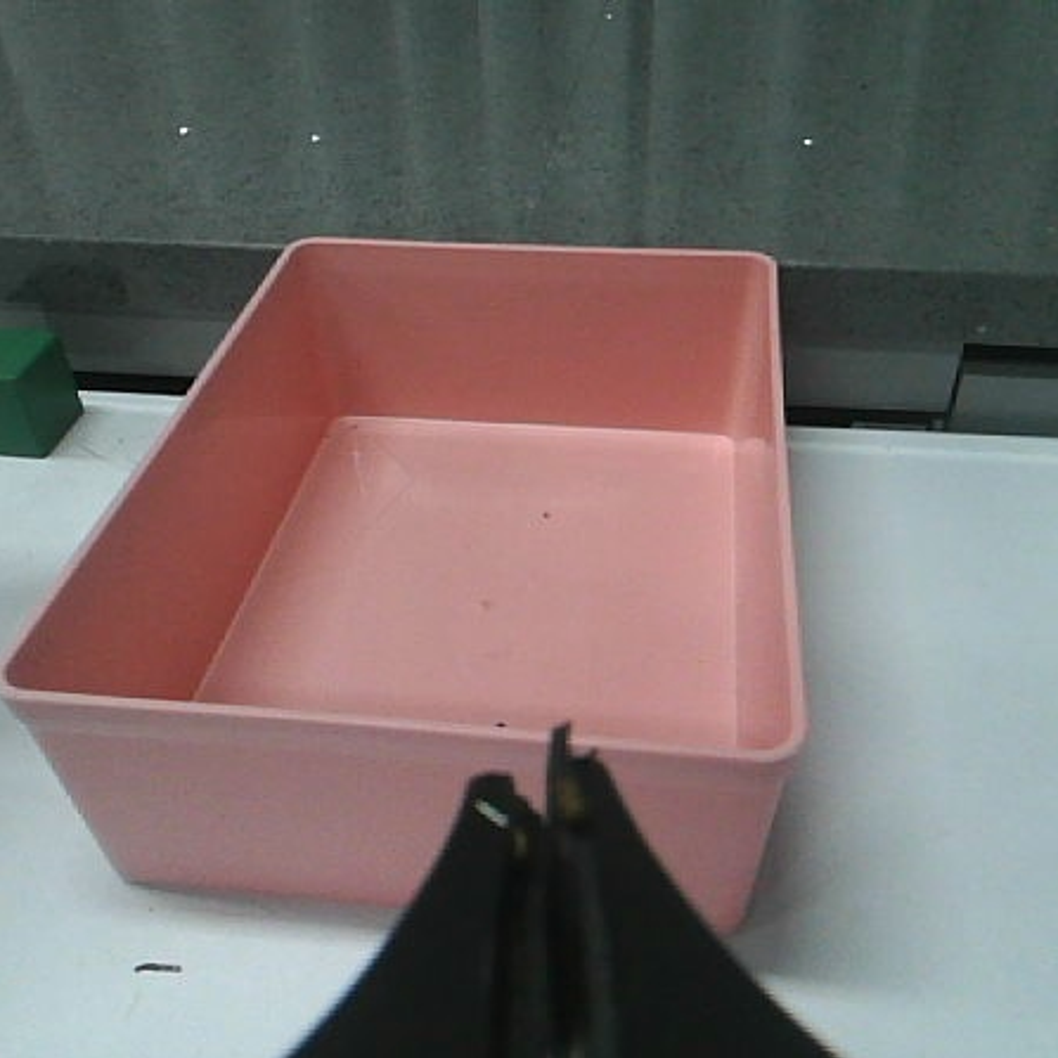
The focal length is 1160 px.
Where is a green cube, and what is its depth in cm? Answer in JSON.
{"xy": [3, 384], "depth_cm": 59.1}
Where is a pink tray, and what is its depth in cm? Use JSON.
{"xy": [457, 507], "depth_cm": 57.1}
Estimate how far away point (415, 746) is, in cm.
33.4
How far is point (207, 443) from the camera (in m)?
0.481
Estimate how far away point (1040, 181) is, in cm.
62.8
